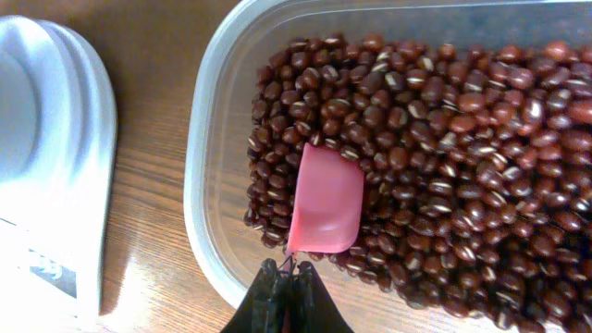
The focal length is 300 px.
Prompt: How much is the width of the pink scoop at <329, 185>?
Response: 2.4 centimetres

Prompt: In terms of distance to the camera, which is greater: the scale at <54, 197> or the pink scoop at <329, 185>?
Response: the scale

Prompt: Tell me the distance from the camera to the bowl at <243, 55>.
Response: 10.9 centimetres

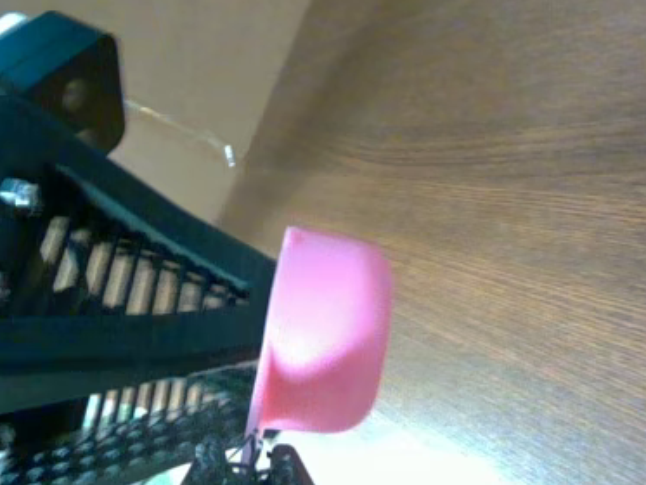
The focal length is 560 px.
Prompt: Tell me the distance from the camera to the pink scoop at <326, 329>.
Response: 10.5 centimetres

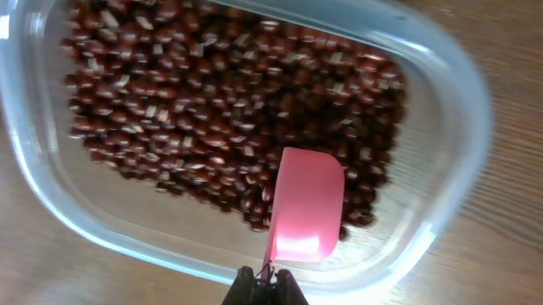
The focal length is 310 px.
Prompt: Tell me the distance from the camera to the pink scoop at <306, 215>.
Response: 11.2 centimetres

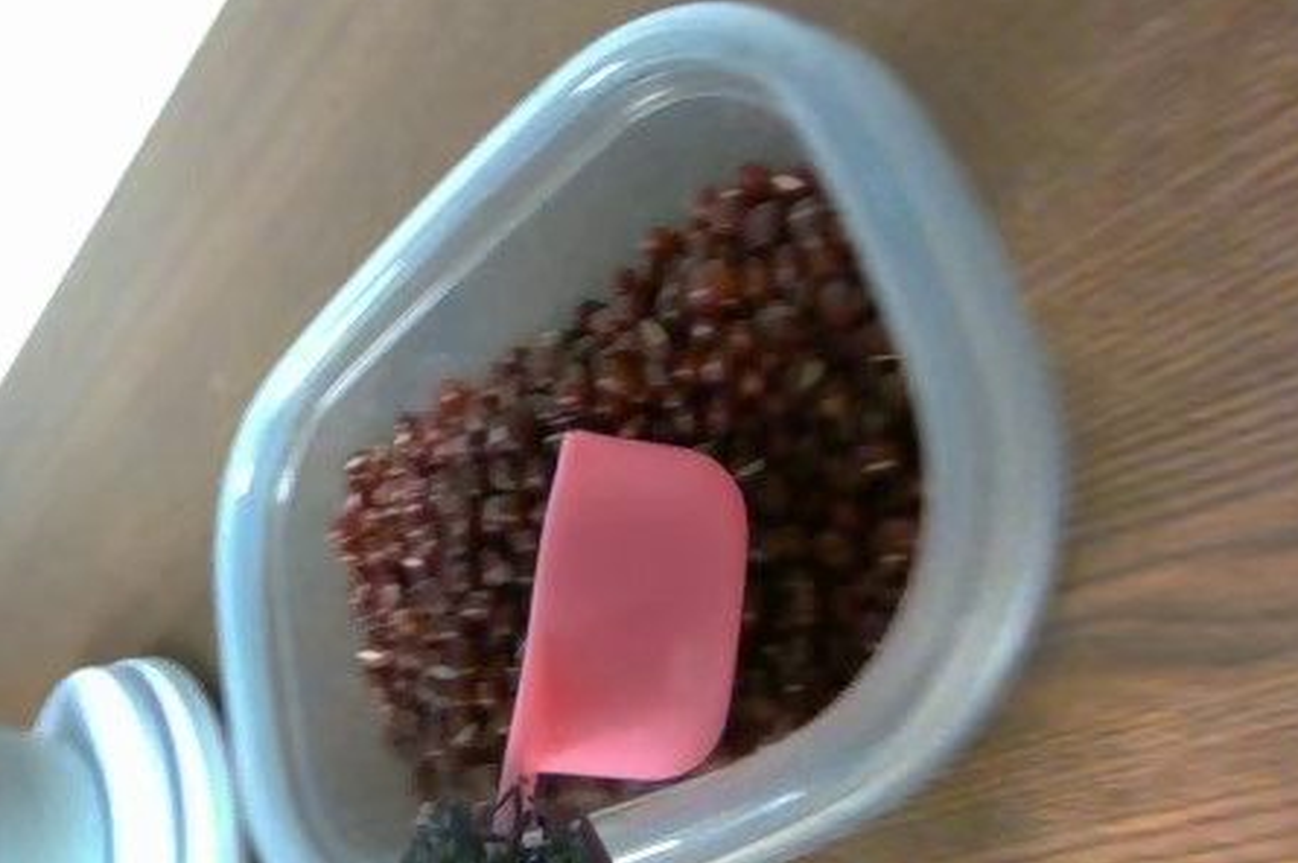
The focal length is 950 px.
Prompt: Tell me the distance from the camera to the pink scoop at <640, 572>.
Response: 11.0 centimetres

